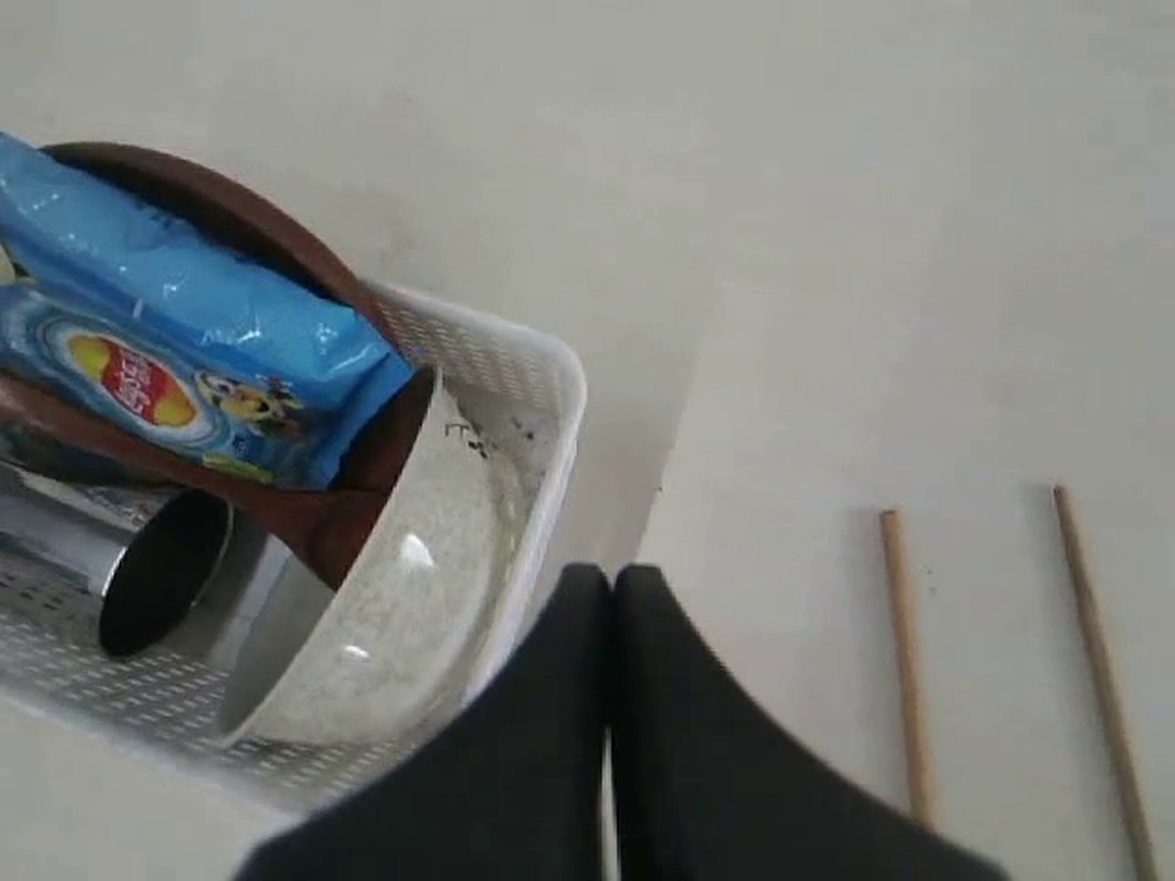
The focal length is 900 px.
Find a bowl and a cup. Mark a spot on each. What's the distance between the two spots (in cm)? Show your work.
Bowl: pixel (357, 665), depth ≈ 23.2 cm
Cup: pixel (136, 551), depth ≈ 29.4 cm
Offset across the image ≈ 8.8 cm
Depth offset = 29.4 − 23.2 = 6.2 cm
Distance = √(offset across the image² + depth offset²) = √(8.8² + 6.2²) = 10.8 cm
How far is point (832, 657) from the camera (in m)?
0.323
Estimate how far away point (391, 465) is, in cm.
29.2
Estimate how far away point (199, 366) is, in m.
0.246
